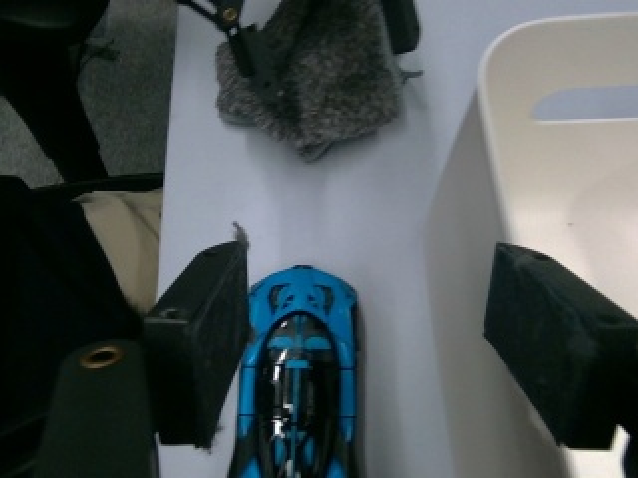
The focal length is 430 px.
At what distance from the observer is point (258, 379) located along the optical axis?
23.1cm

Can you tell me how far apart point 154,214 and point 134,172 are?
0.74m

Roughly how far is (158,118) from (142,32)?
321 mm

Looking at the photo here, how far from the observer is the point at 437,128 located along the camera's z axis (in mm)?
325

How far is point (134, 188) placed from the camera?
50.5cm

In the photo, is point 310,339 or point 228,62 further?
point 228,62

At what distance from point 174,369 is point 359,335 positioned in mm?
205

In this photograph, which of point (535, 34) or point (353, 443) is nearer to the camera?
point (535, 34)

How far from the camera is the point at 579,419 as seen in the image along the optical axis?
71 mm

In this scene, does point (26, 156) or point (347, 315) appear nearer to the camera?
point (347, 315)

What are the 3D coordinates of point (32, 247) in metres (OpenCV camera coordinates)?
(-0.225, 0.007, 0.344)

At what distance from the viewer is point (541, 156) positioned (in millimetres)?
249

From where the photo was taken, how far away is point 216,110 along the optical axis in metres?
0.33

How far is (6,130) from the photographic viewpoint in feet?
3.70

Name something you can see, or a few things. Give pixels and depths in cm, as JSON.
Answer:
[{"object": "blue toy car", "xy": [302, 383], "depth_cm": 22.5}]

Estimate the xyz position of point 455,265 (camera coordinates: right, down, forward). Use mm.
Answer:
(67, 13, 210)

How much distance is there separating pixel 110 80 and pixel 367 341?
121.1 centimetres

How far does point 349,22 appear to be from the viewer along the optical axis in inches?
11.29
